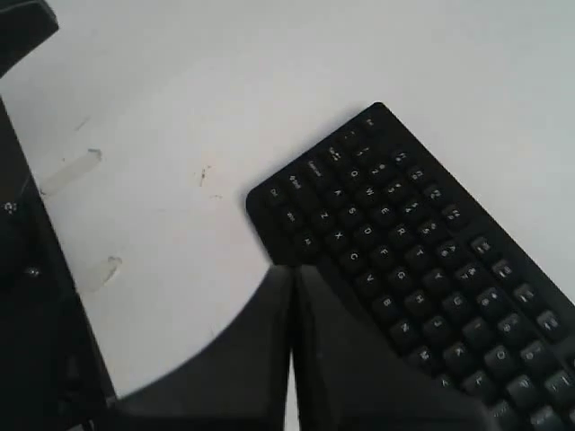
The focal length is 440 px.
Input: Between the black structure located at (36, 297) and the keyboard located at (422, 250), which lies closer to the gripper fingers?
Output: the keyboard
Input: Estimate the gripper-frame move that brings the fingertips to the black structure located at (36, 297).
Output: left by 207 mm / down by 134 mm / forward by 221 mm
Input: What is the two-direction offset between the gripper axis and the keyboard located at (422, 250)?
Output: right by 92 mm / down by 66 mm
